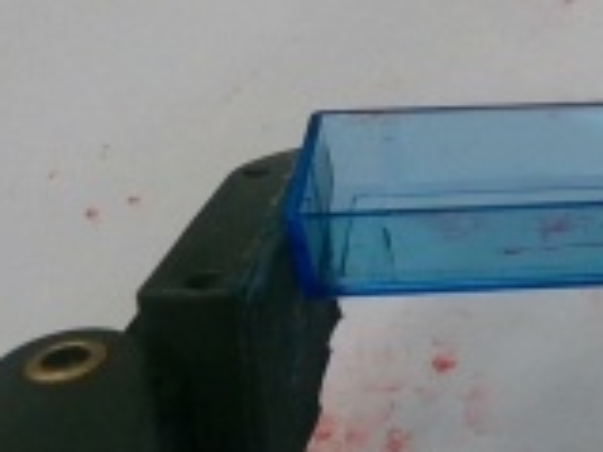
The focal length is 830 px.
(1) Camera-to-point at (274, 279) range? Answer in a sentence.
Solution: The z-distance from the camera to the point at (274, 279) is 7.9 cm.
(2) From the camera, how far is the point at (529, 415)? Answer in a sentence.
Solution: Looking through the camera, the point at (529, 415) is about 14.5 cm away.
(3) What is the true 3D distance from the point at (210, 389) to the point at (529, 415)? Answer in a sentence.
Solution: The 3D distance between the point at (210, 389) and the point at (529, 415) comes to 8.9 cm.
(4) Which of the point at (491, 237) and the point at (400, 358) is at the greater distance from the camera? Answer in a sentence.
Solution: Between the point at (491, 237) and the point at (400, 358), the object deeper in the scene is the point at (400, 358).
